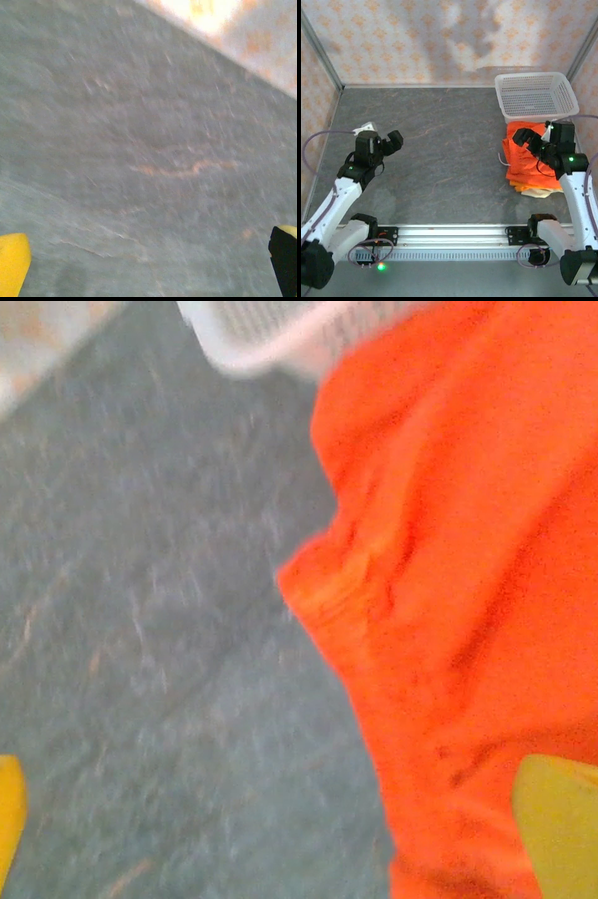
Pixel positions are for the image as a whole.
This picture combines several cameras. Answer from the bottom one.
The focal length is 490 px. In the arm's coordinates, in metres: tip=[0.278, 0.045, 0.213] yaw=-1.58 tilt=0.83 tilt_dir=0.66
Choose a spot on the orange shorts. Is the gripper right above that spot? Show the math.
Orange shorts: pixel (487, 564)
Where the gripper would land: (429, 728)
Gap right in the picture ≈ 0.025 m
Gap up in the picture ≈ 0.058 m
Picture right, in the arm's axes = (cos(yaw), sin(yaw)) = (cos(-1.58), sin(-1.58)) = (-0.009, -1.000)
Picture up, in the arm's axes = (-sin(yaw), cos(yaw)) = (1.000, -0.009)
Move = gap right × picture right + gap up × picture up = 0.025 × (-0.009, -1.000) + 0.058 × (1.000, -0.009) = (0.058, -0.026) m
New position = tip + move = (0.278, 0.045) + (0.058, -0.026) = (0.336, 0.019) m
Length of the move = √(0.058² + (-0.026)²) = 0.064 m
Lined up (within 0.02 m)? 0.064 ≥ 0.02, so no
